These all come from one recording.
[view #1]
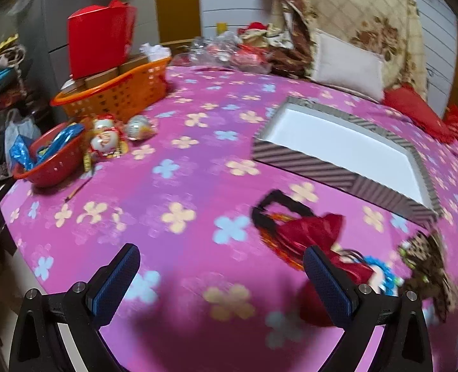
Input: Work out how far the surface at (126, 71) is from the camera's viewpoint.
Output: Roughly 35.1 centimeters.
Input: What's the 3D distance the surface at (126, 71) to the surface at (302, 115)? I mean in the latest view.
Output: About 41.1 centimeters, straight-line.
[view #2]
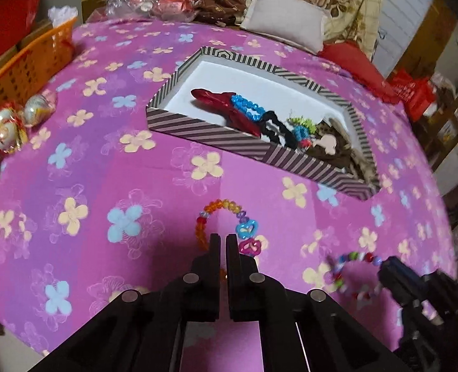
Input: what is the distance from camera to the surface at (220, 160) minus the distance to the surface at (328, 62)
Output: Looks like -32.0 centimeters.
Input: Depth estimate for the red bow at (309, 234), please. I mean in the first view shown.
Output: About 16.3 centimeters from the camera.
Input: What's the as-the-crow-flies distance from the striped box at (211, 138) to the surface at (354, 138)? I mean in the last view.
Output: Around 27.3 centimeters.
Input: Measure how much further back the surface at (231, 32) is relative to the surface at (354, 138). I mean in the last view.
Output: Something like 19.6 centimeters.
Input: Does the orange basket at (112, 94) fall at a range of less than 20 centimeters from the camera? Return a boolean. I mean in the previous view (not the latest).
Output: false
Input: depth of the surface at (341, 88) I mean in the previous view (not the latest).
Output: 74.0 centimeters or so.
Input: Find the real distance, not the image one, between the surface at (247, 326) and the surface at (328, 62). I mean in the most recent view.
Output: I get 78.1 centimeters.
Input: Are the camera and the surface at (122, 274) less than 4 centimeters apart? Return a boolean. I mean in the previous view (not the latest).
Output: false
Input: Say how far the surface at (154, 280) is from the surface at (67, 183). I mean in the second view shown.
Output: Roughly 14.5 centimeters.
